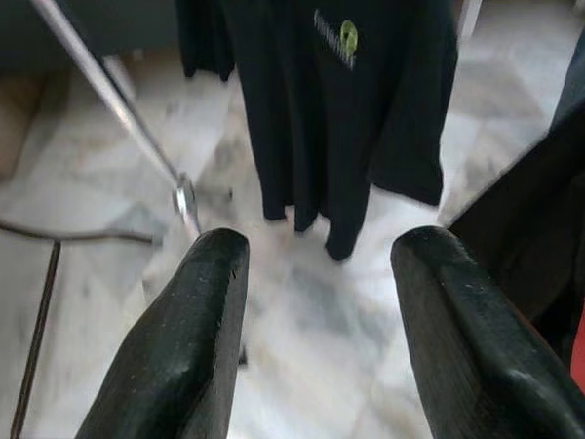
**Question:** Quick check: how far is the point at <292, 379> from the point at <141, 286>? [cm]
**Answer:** 43 centimeters

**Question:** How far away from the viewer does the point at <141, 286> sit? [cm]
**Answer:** 97 centimeters

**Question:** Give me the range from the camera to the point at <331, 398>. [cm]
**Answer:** 79 centimeters

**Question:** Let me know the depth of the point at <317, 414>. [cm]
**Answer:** 78 centimeters

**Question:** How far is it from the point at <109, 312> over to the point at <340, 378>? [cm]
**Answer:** 56 centimeters

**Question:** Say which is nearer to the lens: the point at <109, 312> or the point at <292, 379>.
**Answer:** the point at <292, 379>

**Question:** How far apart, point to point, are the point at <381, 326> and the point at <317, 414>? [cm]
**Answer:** 22 centimeters

